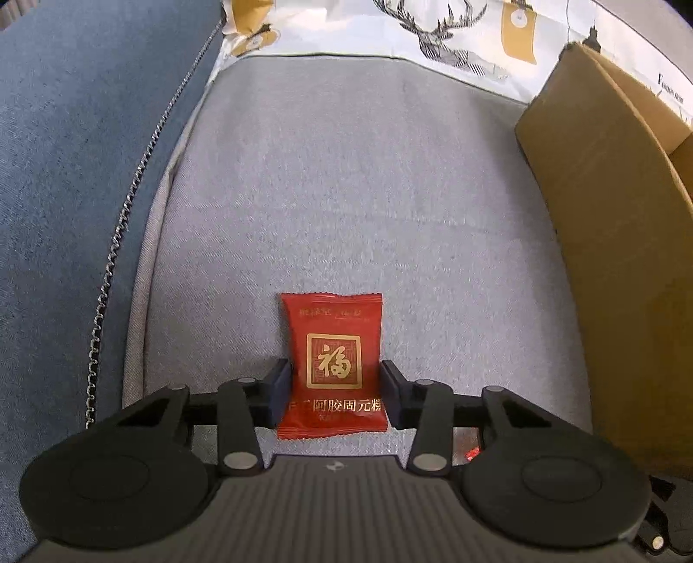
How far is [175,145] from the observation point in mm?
225

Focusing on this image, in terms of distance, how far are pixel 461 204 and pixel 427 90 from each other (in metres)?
0.143

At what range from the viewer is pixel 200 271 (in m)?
0.188

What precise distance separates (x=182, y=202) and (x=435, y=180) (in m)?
0.188

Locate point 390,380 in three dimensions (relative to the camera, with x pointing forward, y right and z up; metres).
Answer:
(0.121, 0.021, -0.035)

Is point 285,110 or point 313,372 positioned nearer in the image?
point 313,372

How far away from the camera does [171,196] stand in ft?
0.682

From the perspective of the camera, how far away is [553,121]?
20.8cm

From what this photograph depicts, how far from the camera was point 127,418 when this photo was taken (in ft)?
0.227

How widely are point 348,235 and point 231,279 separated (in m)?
0.077

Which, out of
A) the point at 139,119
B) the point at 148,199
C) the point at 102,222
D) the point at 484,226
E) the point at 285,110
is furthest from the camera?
the point at 285,110

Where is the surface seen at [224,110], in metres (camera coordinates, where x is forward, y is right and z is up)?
(0.244, -0.101, 0.161)

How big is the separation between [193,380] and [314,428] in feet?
0.244

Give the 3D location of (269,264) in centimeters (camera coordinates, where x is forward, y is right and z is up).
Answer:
(19.2, -4.1, 1.6)

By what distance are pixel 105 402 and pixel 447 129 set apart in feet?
1.072

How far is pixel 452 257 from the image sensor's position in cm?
20.5

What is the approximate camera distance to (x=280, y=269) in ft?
0.630

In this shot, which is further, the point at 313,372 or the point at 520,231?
the point at 520,231

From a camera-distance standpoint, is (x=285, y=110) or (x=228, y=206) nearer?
(x=228, y=206)

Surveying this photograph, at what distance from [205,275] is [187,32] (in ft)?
0.749

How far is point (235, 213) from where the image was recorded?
204 millimetres

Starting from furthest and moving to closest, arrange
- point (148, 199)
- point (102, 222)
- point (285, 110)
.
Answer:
point (285, 110), point (148, 199), point (102, 222)

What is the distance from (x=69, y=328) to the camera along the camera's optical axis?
0.112m
